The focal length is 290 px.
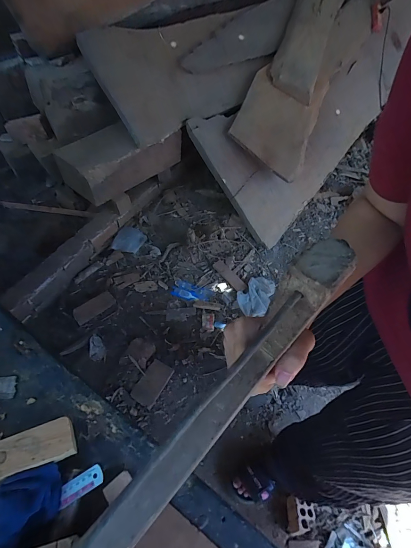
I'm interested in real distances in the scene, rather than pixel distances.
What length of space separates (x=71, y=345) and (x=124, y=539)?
118.1 cm

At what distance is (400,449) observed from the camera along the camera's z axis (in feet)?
1.315

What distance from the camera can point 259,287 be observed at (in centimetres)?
139.6

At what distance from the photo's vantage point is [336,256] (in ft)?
0.469

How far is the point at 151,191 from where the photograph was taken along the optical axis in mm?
1599

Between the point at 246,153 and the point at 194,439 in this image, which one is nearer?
the point at 194,439

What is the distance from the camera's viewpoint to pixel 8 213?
1.634 m

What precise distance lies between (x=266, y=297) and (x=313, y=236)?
520mm

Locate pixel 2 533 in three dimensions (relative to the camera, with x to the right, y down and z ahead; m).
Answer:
(-0.274, 0.349, 0.395)

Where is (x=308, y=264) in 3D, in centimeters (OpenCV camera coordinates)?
(5.0, -0.5, 14.0)

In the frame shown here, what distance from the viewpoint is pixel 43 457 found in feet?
1.499

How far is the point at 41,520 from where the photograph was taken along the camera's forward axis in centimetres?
42.4

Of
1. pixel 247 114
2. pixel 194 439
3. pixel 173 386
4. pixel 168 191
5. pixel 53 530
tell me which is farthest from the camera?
pixel 168 191

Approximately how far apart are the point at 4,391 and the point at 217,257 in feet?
3.631

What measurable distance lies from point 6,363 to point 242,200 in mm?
1207

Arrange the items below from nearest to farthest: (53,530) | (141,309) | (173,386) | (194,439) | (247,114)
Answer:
(194,439) → (53,530) → (173,386) → (141,309) → (247,114)

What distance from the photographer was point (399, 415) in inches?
15.95

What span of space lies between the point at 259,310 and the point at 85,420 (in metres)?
0.906

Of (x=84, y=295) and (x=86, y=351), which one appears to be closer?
(x=86, y=351)

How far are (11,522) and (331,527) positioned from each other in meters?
0.978

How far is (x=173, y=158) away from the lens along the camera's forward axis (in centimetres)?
152.9

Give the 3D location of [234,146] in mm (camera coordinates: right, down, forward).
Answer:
(151, -662, 1528)

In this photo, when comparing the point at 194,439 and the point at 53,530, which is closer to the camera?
the point at 194,439
